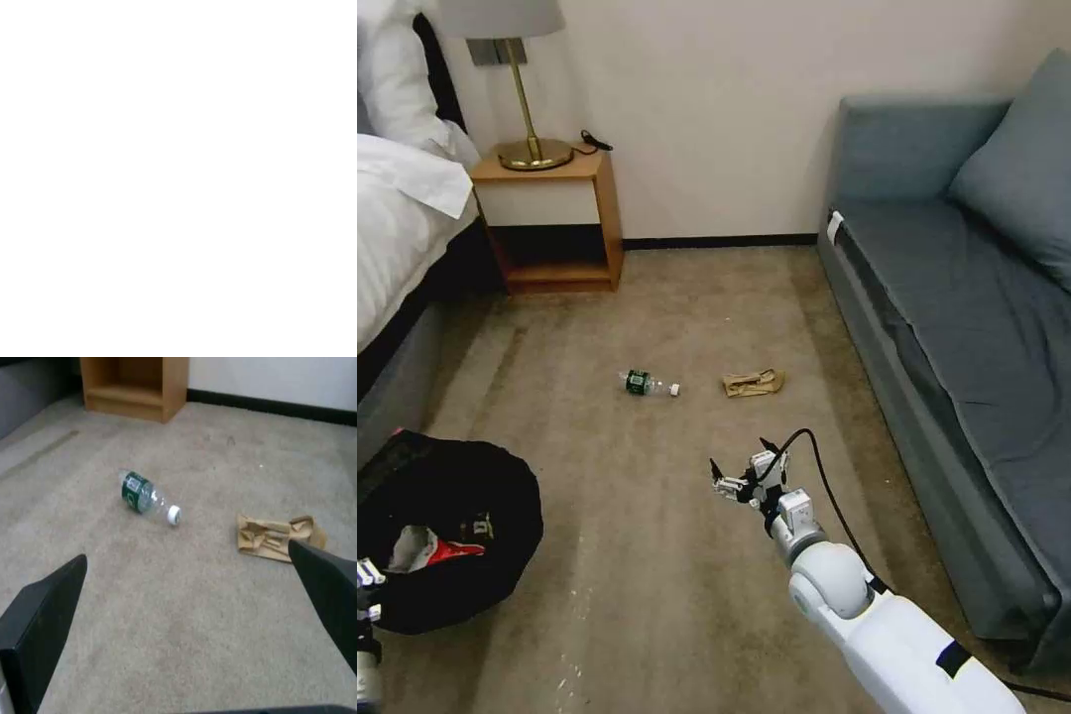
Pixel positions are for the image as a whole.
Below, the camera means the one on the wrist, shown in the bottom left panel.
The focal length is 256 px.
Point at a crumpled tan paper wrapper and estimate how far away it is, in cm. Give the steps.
Pixel: (276, 537)
Edges: (237, 539), (326, 539)
Size in the image = 326 - 237 = 89 px
True size: about 17.3 cm
Distance = focal length * true size / size in the image = 256 * 17.3 / 89 = 49.8 cm
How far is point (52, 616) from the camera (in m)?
0.09
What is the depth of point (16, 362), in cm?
94.1
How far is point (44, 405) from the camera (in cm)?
115.8
